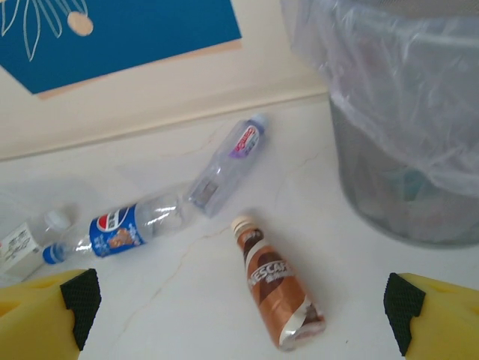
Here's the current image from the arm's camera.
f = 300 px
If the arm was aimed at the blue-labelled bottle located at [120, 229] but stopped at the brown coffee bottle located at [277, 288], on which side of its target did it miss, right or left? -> Right.
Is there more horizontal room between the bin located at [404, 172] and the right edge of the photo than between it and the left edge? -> No.
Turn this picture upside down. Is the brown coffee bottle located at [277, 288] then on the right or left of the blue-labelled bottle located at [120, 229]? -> Left.
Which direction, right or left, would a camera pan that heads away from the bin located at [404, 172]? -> Left.
